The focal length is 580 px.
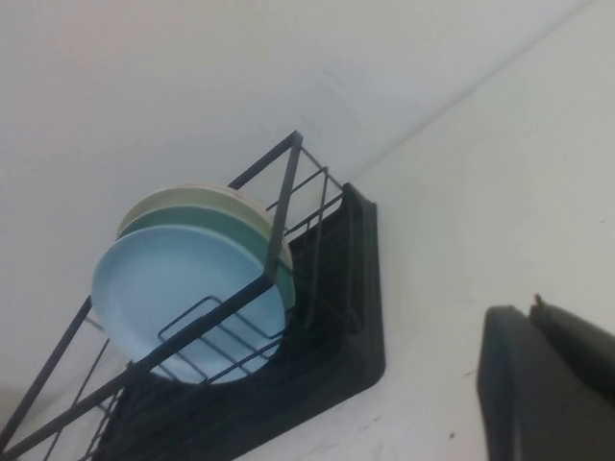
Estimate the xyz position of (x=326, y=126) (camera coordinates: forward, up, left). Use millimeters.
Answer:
(726, 139, -33)

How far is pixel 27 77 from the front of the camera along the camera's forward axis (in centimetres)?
69.1

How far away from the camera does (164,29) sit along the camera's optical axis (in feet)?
2.158

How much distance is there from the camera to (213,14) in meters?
0.648

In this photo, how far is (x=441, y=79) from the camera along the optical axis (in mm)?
695

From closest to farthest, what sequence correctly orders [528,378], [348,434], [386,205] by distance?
1. [528,378]
2. [348,434]
3. [386,205]

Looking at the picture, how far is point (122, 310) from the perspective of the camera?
0.578m

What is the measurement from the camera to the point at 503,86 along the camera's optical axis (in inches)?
25.75

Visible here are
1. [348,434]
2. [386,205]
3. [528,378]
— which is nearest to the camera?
[528,378]

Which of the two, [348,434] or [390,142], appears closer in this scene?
[348,434]

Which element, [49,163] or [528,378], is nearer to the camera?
[528,378]

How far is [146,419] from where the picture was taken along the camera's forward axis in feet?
2.083

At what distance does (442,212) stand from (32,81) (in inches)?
19.70

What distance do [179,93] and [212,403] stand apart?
1.209 feet

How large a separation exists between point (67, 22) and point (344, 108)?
0.330 m

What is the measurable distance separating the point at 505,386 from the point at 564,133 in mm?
464

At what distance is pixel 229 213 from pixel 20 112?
35.1 cm

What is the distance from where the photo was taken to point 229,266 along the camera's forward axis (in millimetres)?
532

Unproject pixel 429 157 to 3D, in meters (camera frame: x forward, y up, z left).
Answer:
(0.662, 0.091, -0.147)

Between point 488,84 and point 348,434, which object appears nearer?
point 348,434

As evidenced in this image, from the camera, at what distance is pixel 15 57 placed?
67.9 cm

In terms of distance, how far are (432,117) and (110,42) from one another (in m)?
0.390

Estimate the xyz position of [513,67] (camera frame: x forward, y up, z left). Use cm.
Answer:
(67.0, 19.4, -24.5)
